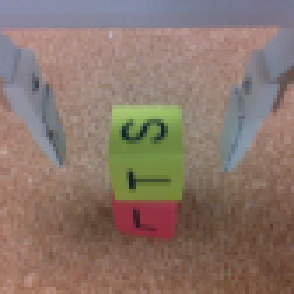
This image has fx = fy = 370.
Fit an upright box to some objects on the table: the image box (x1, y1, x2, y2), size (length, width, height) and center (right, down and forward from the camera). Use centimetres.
1. red letter block: [112, 196, 178, 238], [3.4, 0.5, 3.5], [0.0, 4.1, 20.5] cm

